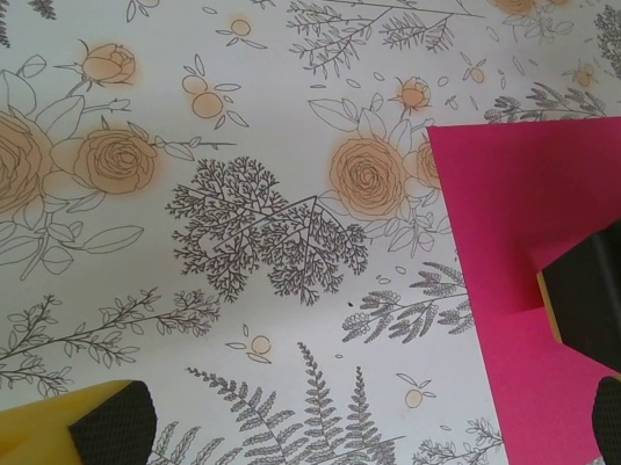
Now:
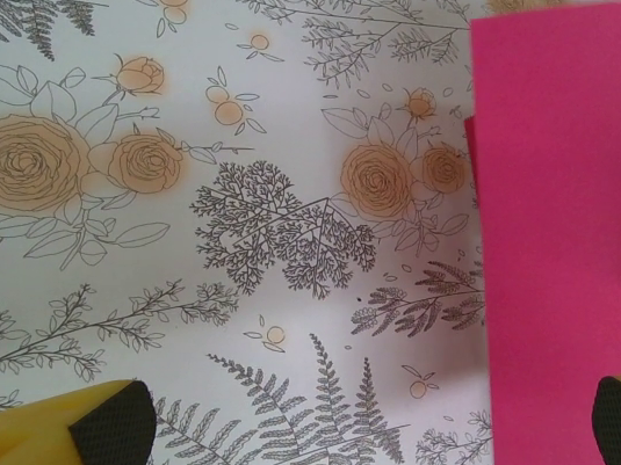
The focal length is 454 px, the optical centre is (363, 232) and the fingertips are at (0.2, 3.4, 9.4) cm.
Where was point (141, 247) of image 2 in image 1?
[111, 253]
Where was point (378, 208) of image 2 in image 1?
[370, 206]
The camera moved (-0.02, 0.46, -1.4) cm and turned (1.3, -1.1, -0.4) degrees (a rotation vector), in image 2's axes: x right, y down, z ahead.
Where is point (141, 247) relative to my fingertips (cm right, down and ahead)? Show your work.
Match in image 1: (111, 253)
Lens distortion: small
With the camera's turn undone = (111, 253) rotated by (-1.3, 1.1, 0.4) degrees = (122, 261)
Parallax in x = 122 - 141 = -19 px
Pixels from centre = 122 - 363 = -241 px
Depth = (focal length * move right - pixels from centre * move ahead) / parallax = (454 * (-0.02) - (-241) * (-1.4)) / (-19) = (-9.08 - 337.4) / (-19) = -346.48 / (-19) = 18.2 cm
Right of the camera = (x - centre x) * depth / focal length = (141 - 363) * 18.2 / 454 = -8.9 cm
Down from the camera = (y - centre y) * depth / focal length = (247 - 232) * 18.2 / 454 = 0.6 cm
From the fingertips = (right, down, depth) - fingertips = (-8.9, 0.6, 18.2) - (0.2, 3.4, 9.4) = (-9.1, -2.8, 8.8) cm
If I closed now, would that point be between the fingertips? no
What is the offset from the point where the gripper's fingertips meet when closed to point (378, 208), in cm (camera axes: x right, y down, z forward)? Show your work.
Match in image 1: (370, 206)
Lens distortion: small
With the camera's turn undone = (370, 206) rotated by (-1.3, 1.1, 0.4) degrees = (379, 216)
Parallax in y = 216 - 208 = 8 px, too small to triangulate
Depth: about 22.8 cm
Right of the camera = (x - centre x) * depth / focal length = (378 - 363) * 22.8 / 454 = 0.8 cm
Down from the camera = (y - centre y) * depth / focal length = (208 - 232) * 22.8 / 454 = -1.2 cm
From the fingertips = (right, down, depth) - fingertips = (0.8, -1.2, 22.8) - (0.2, 3.4, 9.4) = (0.6, -4.6, 13.4) cm
If I closed now, would that point be between the fingertips? no
